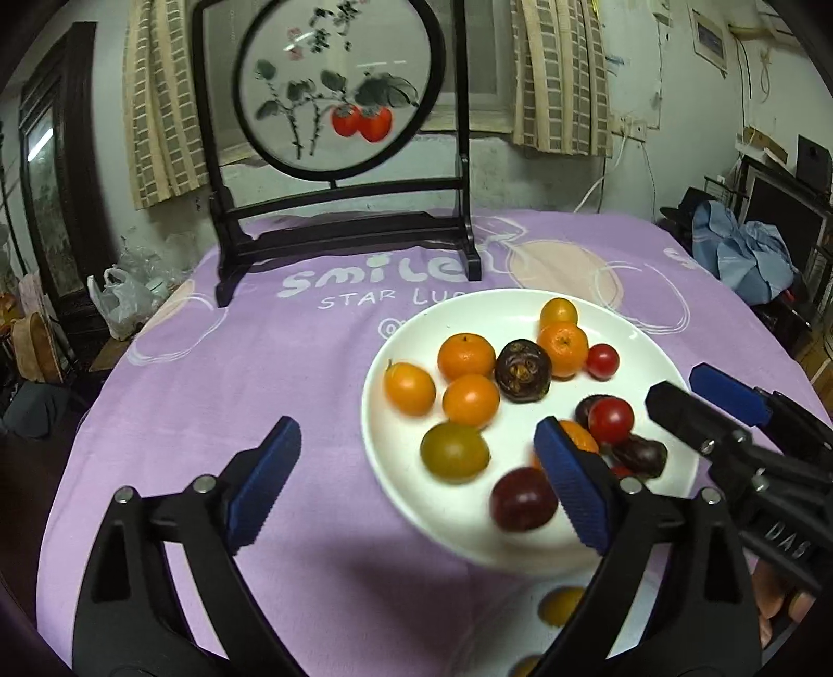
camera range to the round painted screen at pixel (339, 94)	29.5 centimetres
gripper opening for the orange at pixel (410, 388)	3.5 centimetres
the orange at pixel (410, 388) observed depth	21.0 centimetres
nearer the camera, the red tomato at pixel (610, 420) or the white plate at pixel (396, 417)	the red tomato
